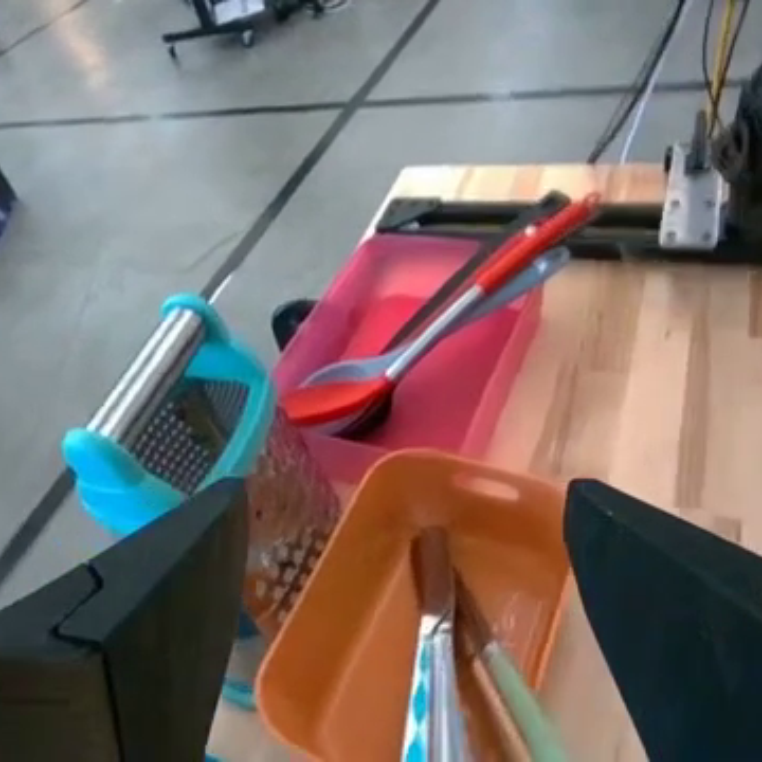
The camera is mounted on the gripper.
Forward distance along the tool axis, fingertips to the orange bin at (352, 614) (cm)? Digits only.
28.0
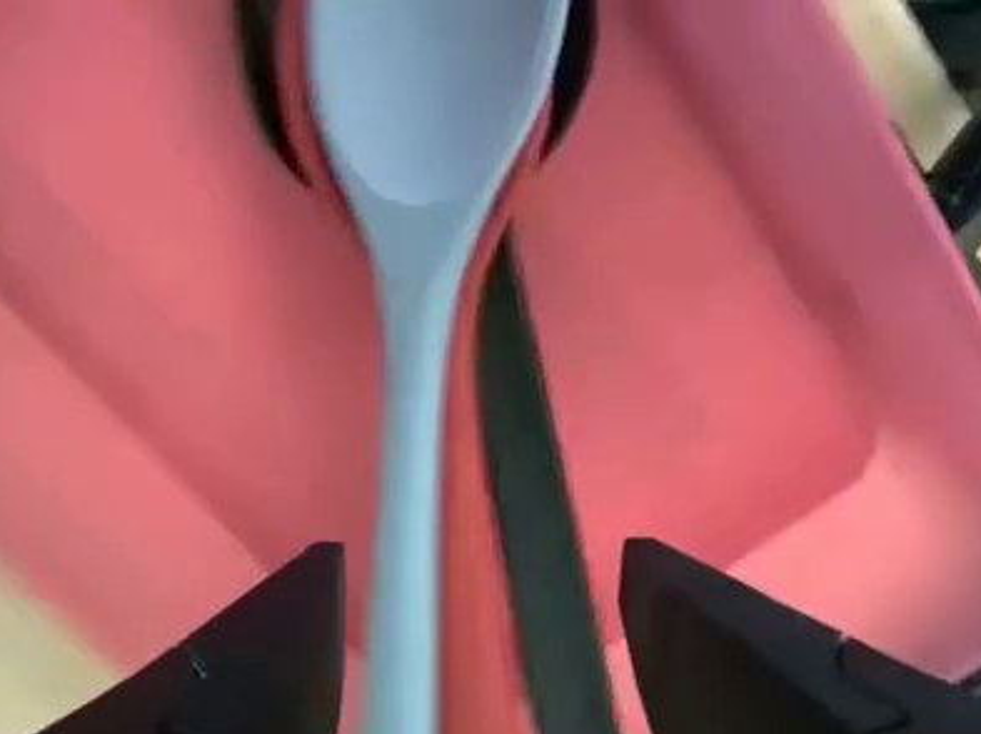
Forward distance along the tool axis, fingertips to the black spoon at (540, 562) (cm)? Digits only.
6.7
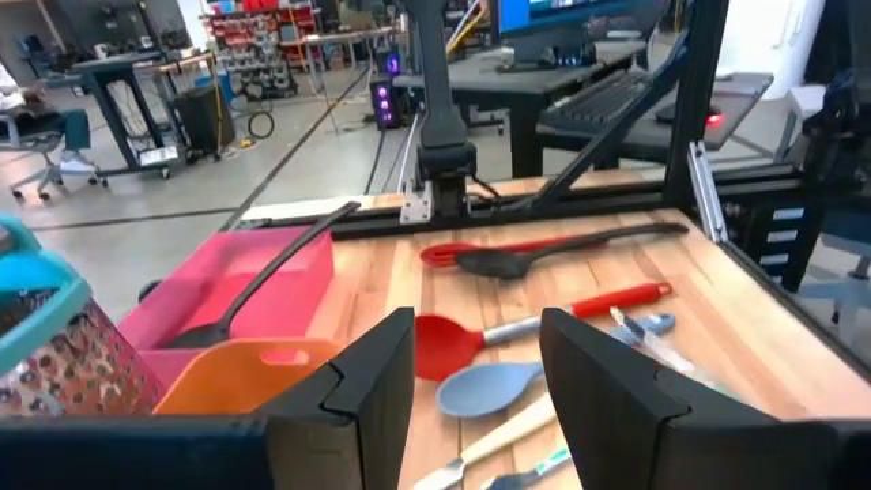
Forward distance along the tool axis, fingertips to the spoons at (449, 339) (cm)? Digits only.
30.4
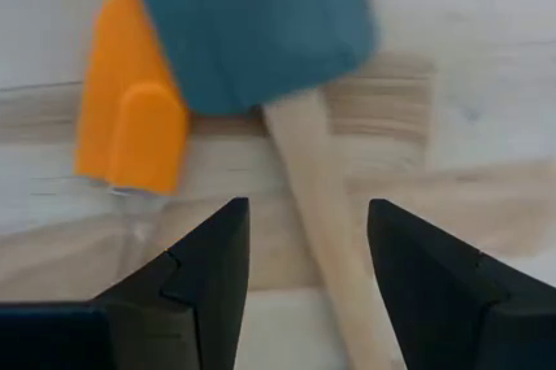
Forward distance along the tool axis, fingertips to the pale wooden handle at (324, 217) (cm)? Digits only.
3.5
